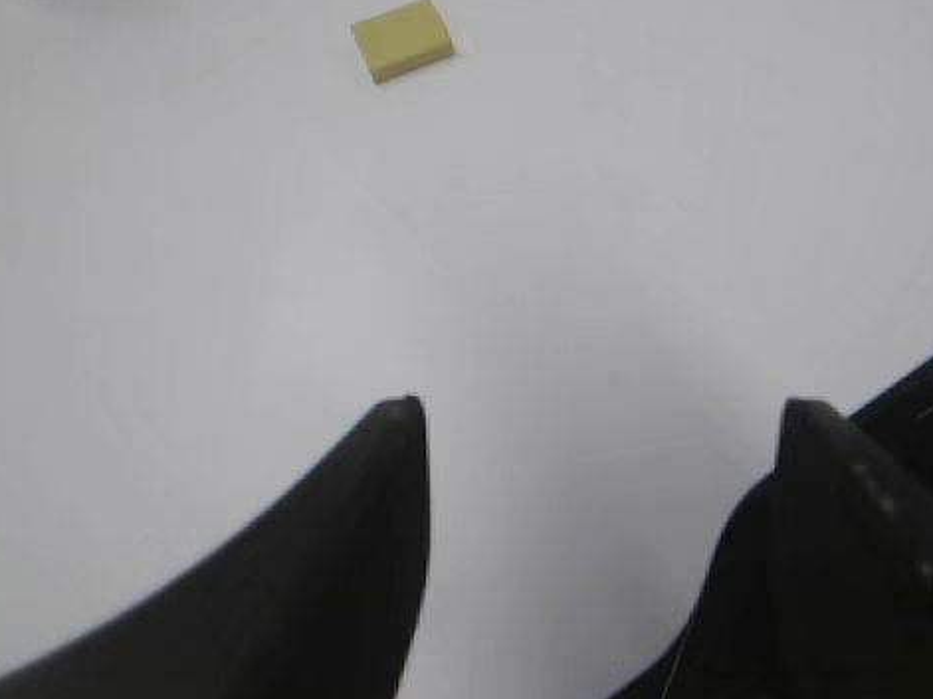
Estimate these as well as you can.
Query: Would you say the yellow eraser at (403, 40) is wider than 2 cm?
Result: yes
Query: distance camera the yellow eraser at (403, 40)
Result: approx. 357 mm
